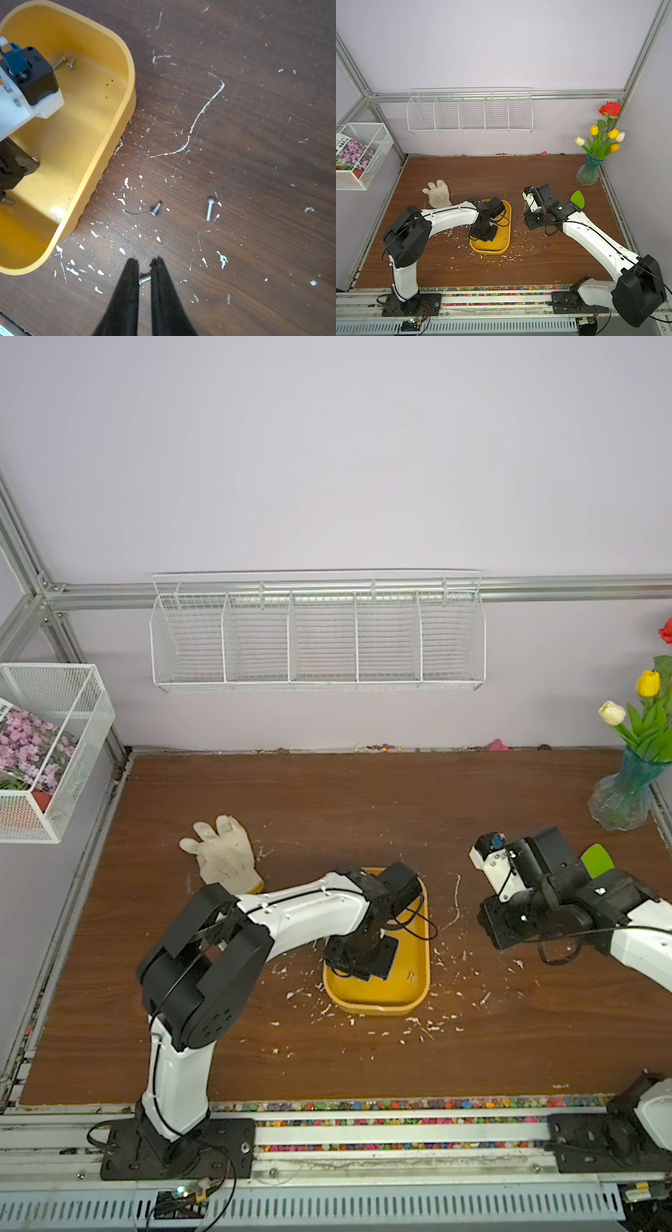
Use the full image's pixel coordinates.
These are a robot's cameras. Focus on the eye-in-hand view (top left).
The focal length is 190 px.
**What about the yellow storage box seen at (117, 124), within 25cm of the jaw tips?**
yes

